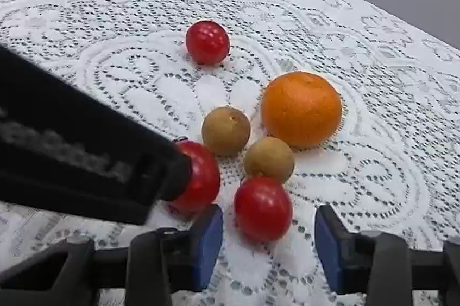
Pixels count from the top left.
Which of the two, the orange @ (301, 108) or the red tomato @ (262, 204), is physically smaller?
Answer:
the red tomato
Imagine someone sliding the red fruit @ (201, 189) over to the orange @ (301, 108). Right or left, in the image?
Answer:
right
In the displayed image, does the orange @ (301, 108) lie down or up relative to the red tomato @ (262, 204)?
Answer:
up
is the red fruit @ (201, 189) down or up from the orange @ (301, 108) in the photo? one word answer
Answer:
down
